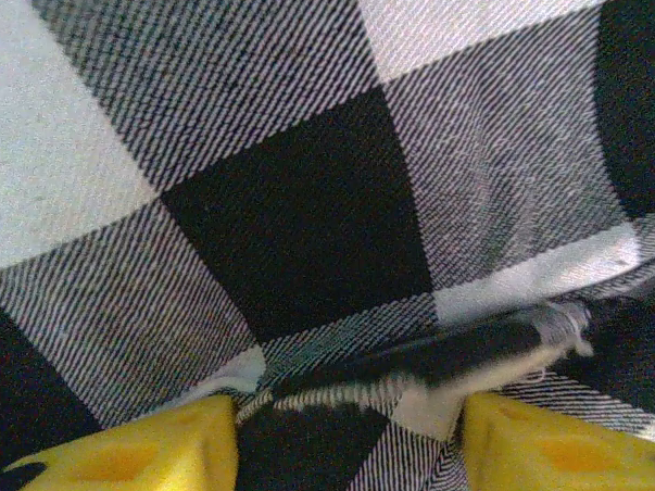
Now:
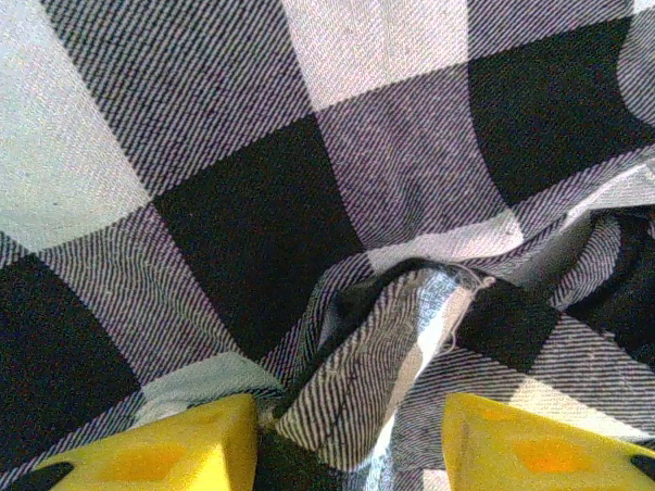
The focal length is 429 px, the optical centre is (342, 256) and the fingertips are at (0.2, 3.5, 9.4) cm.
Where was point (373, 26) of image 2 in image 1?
out of view
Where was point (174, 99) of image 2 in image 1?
[183, 68]
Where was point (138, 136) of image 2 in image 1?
[137, 118]
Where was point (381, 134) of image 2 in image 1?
[470, 112]
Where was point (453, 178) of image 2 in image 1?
[557, 173]
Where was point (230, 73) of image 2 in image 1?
[261, 29]
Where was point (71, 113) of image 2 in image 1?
[49, 88]
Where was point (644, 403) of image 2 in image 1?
out of view
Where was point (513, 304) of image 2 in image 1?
[644, 329]
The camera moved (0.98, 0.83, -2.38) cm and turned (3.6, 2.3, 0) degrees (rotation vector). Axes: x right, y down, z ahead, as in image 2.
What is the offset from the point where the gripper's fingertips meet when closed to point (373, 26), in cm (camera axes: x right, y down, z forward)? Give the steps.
Same point in image 1: out of view, so can't triangulate
Depth: about 8.9 cm
Right of the camera = (x - centre x) * depth / focal length = (373 - 342) * 8.9 / 429 = 0.6 cm
Down from the camera = (y - centre y) * depth / focal length = (26 - 256) * 8.9 / 429 = -4.8 cm
From the fingertips = (right, down, depth) - fingertips = (0.6, -4.8, 8.9) - (0.2, 3.5, 9.4) = (0.4, -8.3, -0.5) cm
If I closed now, would that point be between the fingertips? no
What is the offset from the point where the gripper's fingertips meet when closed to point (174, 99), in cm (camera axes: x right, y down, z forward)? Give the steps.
Same point in image 1: (183, 68)
Lens distortion: small
Without the rotation = (183, 68) rotated by (-3.6, -2.3, 0) degrees = (167, 97)
Disparity in x = 167 - 174 = -7 px, too small to triangulate
Depth: about 8.4 cm
Right of the camera = (x - centre x) * depth / focal length = (174 - 342) * 8.4 / 429 = -3.3 cm
Down from the camera = (y - centre y) * depth / focal length = (99 - 256) * 8.4 / 429 = -3.1 cm
From the fingertips = (right, down, depth) - fingertips = (-3.3, -3.1, 8.4) - (0.2, 3.5, 9.4) = (-3.5, -6.6, -1.0) cm
If I closed now, would that point be between the fingertips? no
